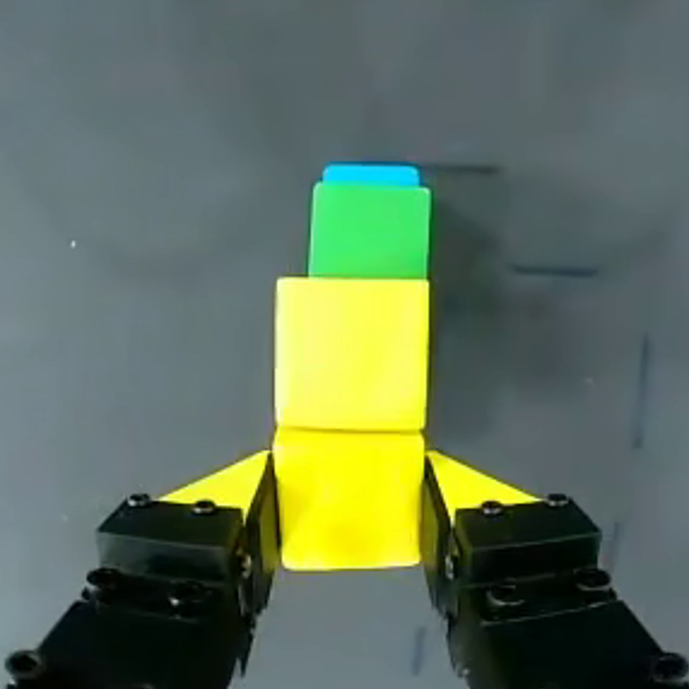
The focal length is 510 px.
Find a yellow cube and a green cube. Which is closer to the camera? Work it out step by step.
Yellow cube: pixel (348, 333), depth ~ 10.2 cm
Green cube: pixel (369, 232), depth ~ 12.8 cm
Compare the depths: 10.2 < 12.8
Closer to the camera: yellow cube
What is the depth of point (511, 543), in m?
0.065
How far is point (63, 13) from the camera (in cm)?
19.6
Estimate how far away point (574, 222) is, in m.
0.184
